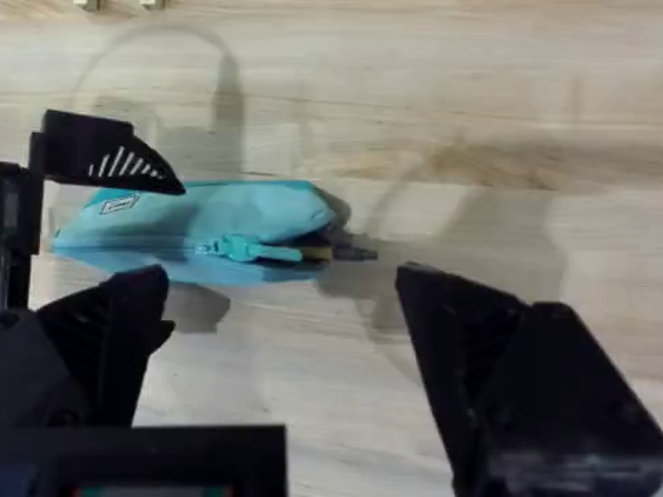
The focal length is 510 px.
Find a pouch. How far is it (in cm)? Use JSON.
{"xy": [203, 227], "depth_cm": 37.7}
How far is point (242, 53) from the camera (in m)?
0.44
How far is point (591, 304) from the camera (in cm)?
38.1
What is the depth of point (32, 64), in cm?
50.0
